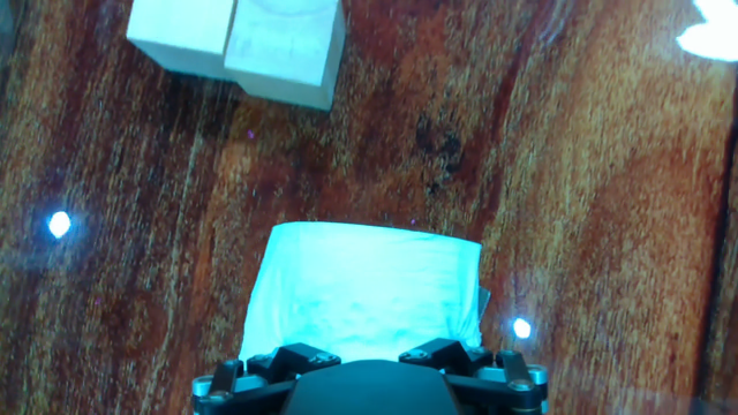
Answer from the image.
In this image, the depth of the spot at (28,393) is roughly 14.2 in.
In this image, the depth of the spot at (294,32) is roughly 12.2 in.
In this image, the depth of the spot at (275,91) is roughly 13.7 in.
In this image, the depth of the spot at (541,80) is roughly 14.5 in.
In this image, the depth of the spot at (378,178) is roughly 14.4 in.
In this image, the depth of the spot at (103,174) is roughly 14.6 in.
